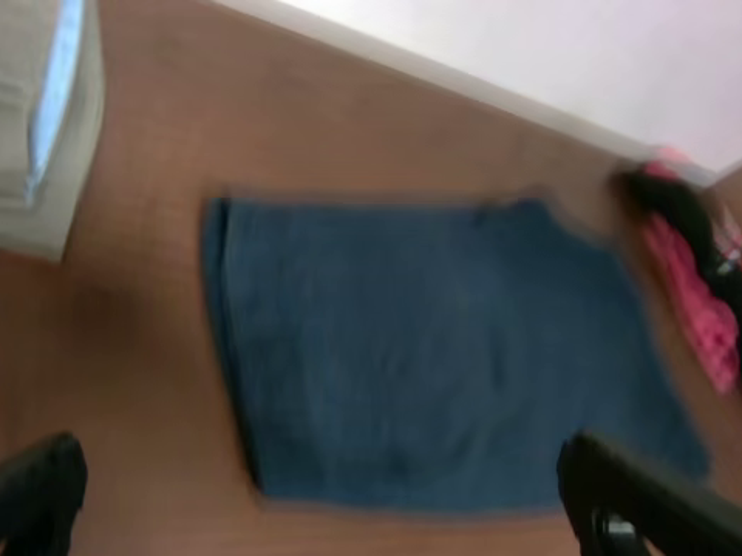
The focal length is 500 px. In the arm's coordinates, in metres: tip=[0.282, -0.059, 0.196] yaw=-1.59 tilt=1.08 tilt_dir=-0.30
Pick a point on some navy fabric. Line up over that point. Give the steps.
Navy fabric: pixel (432, 331)
Where the gripper would land: (128, 536)
Offset right in the image: about 0.197 m
Offset up in the image: about 0.154 m
Image right, in the arm's axes = (cos(yaw), sin(yaw)) = (cos(-1.59), sin(-1.59)) = (-0.019, -1.000)
Image up, in the arm's axes = (-sin(yaw), cos(yaw)) = (1.000, -0.019)
Move = offset right * image right + offset up * image up = 0.197 * (-0.019, -1.000) + 0.154 * (1.000, -0.019) = (0.150, -0.200) m
Goal = tip + move = (0.282, -0.059) + (0.150, -0.200) = (0.432, -0.259) m
Length of the move = sqrt(0.150^2 + (-0.200)^2) = 0.250 m
Lined up before the move (within 0.02 m)? 0.250 >= 0.02, so no
